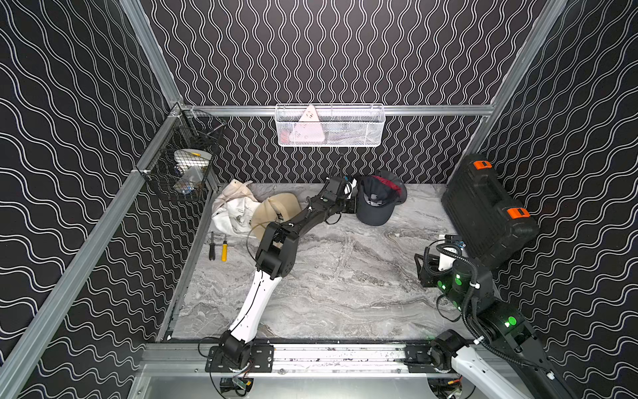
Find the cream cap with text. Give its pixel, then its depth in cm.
(235, 189), 115.2 cm
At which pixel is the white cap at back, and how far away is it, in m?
(235, 216), 1.047 m
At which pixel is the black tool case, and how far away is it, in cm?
(477, 207), 89.1 cm
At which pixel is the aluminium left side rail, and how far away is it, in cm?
(62, 295), 49.1 cm
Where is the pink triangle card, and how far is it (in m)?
(308, 129), 0.884 m
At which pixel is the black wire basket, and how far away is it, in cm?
(181, 167), 84.3 cm
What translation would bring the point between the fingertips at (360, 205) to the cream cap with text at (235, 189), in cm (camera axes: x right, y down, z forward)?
-55.8, -7.7, 12.3
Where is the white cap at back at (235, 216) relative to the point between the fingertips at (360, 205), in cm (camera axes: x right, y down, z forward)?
-52.2, 4.7, 1.8
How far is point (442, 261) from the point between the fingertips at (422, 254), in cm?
8.6
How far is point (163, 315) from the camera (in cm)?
88.2
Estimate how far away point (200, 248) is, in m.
1.021
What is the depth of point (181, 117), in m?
0.915
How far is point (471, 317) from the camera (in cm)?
50.0
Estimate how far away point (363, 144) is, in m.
0.930
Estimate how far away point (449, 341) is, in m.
0.668
